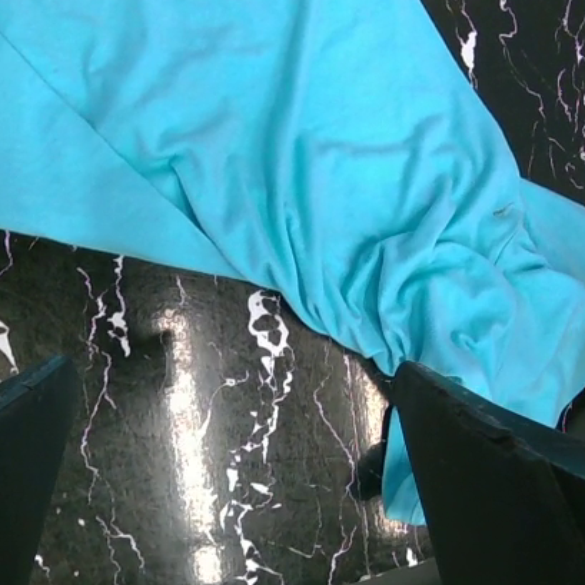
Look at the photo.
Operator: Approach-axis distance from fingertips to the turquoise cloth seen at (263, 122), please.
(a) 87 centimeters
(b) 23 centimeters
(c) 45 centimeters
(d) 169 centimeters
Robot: b
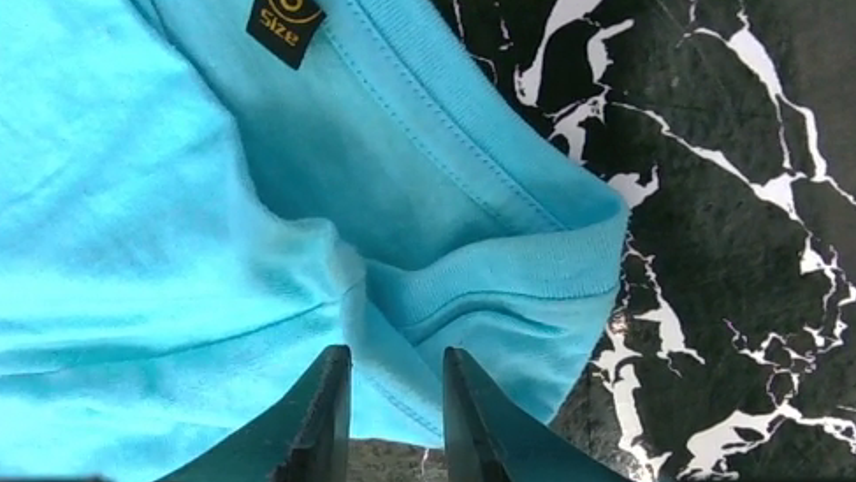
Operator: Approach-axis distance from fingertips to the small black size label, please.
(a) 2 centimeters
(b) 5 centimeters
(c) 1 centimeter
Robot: b
